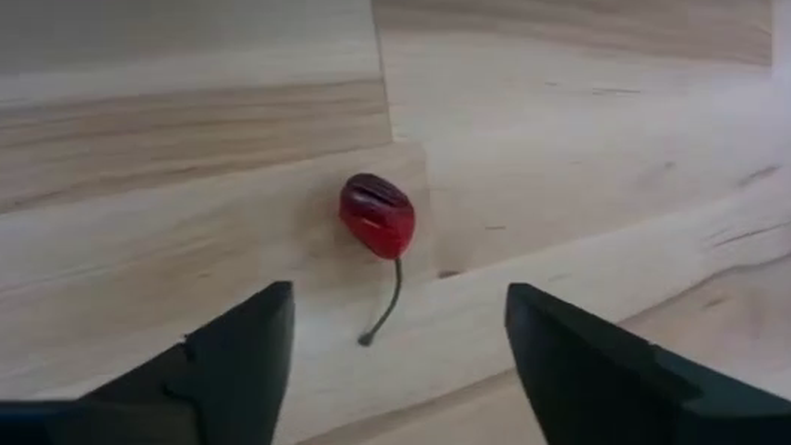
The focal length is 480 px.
- How far in the gripper's pointing direction does the stem lie beyond the fingertips (centimeters)?
- Approx. 2.9 centimetres.
- For alignment with the stem, how should the TCP move across and up or down in its own frame (centimeters)?
- Left by 0.8 centimetres, down by 2.9 centimetres.
